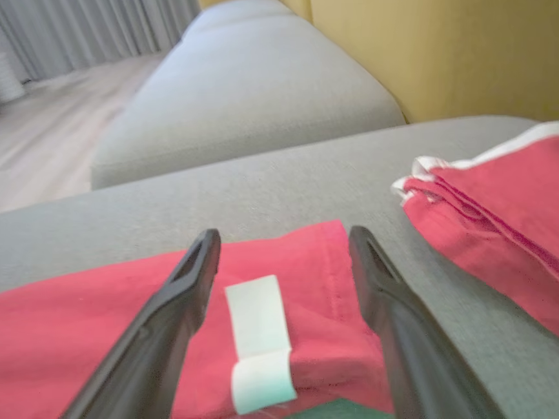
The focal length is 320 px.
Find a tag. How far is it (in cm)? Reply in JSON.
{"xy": [257, 328], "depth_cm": 14.4}
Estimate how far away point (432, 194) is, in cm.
19.8
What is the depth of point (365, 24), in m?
0.690
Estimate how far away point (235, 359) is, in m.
0.146
